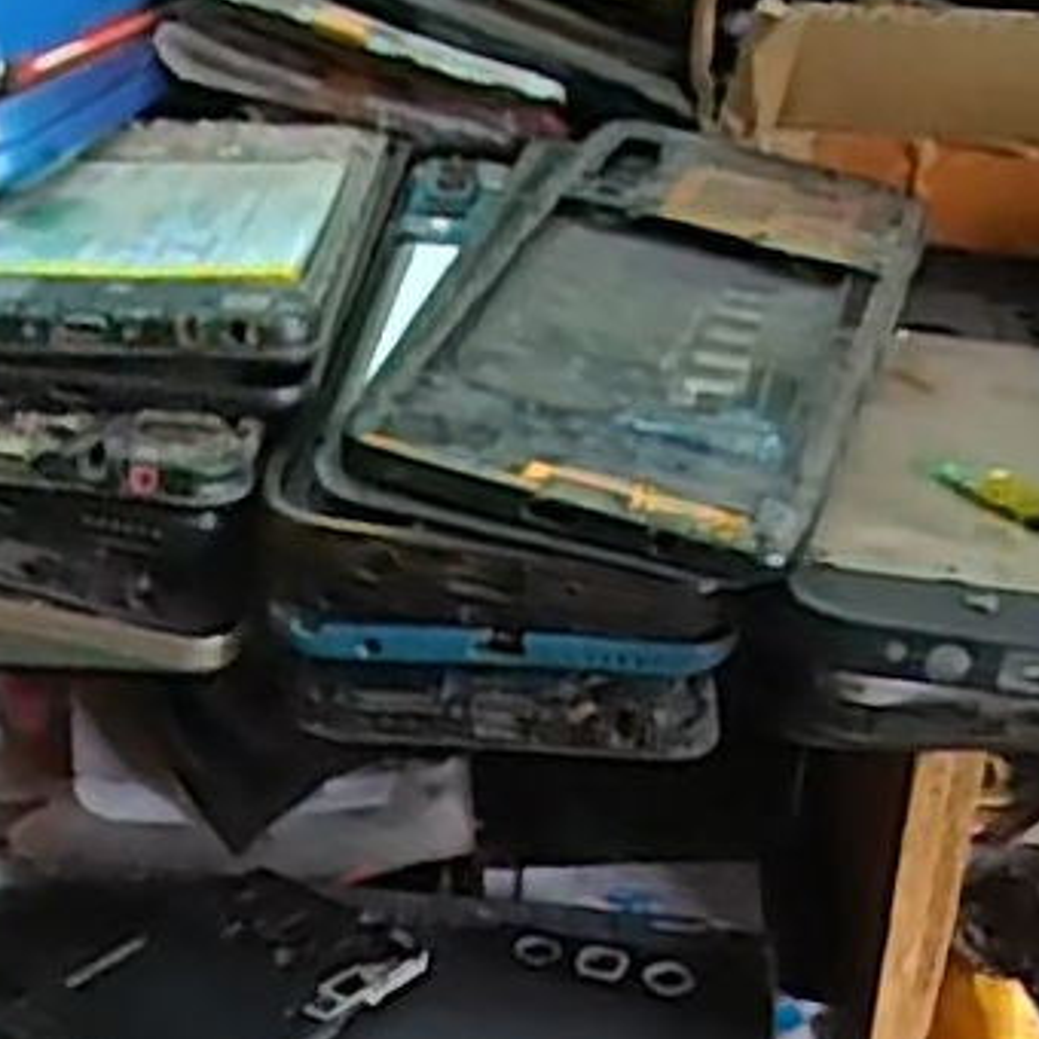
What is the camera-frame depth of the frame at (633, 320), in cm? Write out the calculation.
Edge pixels: (389, 348), (833, 480)
Real size across the line of sight ≈ 8.5 cm
Size in the image = √((833 - 389)² + (480 - 348)²) = 463 px
Focal length ≈ 1840 px
Distance from the camera = focal length · real size / size in the image = 1840 · 8.5 / 463 = 33.8 cm
